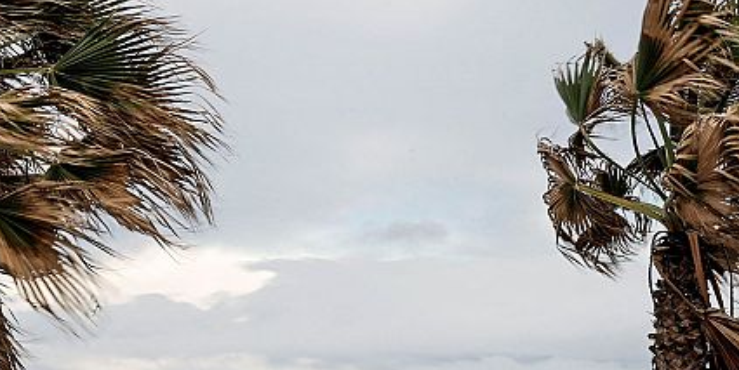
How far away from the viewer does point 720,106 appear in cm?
1580

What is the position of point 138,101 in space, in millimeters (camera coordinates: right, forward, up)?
(-1661, 14744, 600)

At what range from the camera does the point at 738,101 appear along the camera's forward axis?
15.9 m

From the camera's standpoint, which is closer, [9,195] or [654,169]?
[9,195]

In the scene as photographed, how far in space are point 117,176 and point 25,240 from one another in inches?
33.5

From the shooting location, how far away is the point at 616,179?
54.2 ft

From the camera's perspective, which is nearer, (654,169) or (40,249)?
(40,249)

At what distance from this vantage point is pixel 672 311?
15336 millimetres

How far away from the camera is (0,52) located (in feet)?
49.0

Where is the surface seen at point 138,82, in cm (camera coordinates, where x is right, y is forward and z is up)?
(-168, 1488, 74)

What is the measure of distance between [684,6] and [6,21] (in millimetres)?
5014

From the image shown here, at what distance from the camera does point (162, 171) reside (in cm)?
1469

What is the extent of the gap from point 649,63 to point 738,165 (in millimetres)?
1079

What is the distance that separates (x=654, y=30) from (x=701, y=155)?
110 cm

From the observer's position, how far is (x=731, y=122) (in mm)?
14911

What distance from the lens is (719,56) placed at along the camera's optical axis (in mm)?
15582

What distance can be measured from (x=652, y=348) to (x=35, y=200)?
15.7 ft

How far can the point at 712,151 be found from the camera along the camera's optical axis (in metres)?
14.8

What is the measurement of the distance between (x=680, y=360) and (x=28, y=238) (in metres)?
4.90

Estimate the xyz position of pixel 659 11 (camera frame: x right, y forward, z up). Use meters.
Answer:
(2.16, 15.41, 1.30)
